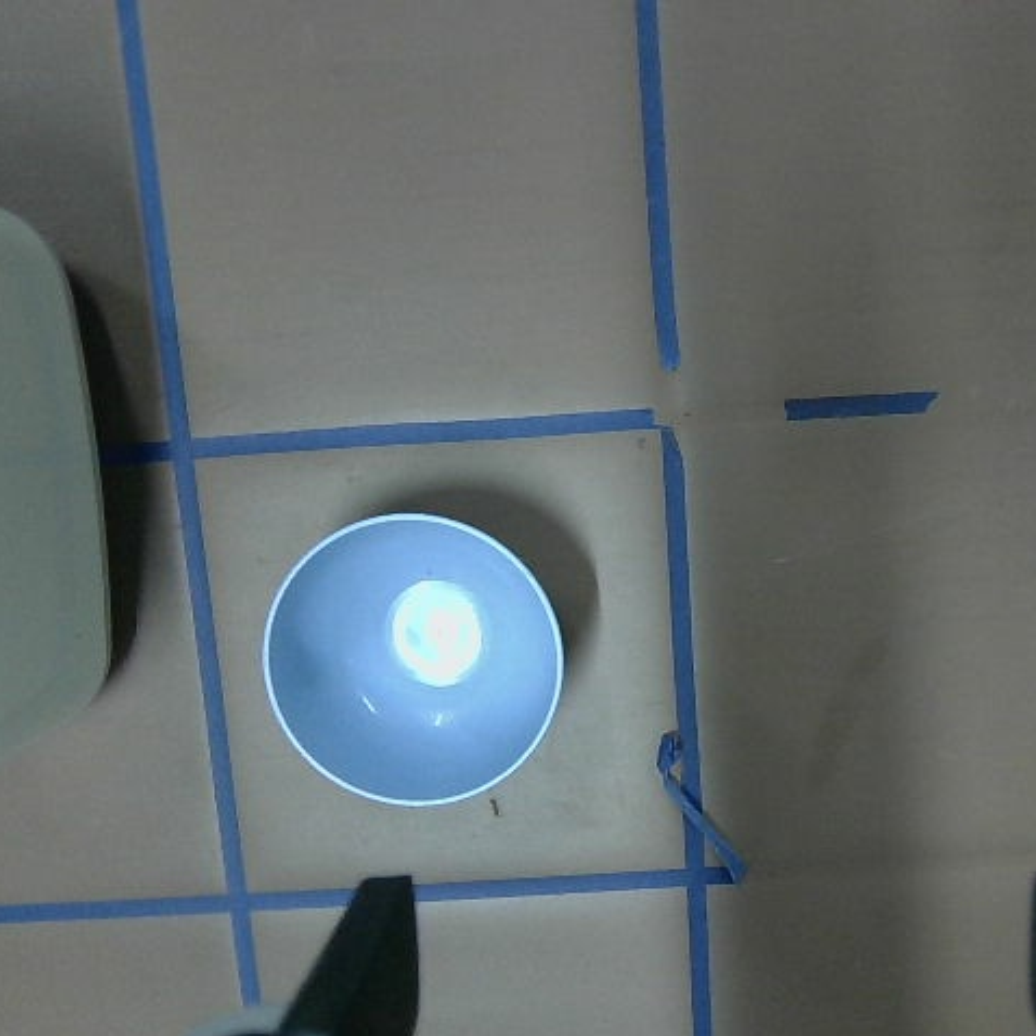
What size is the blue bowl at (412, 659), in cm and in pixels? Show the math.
Real size ≈ 13.6 cm
Edges: (272, 613), (554, 707)
Apparent size = √((554 - 272)² + (707 - 613)²) = 297 px
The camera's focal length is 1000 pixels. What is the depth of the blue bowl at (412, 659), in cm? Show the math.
Distance from the camera = focal length · real size / apparent size = 1000 · 13.6 / 297 = 45.8 cm
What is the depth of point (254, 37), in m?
0.465
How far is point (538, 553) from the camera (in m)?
0.502
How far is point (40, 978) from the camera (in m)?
0.533
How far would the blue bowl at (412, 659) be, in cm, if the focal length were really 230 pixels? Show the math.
Distance from the camera = focal length · real size / apparent size = 230 · 13.6 / 297 = 10.5 cm
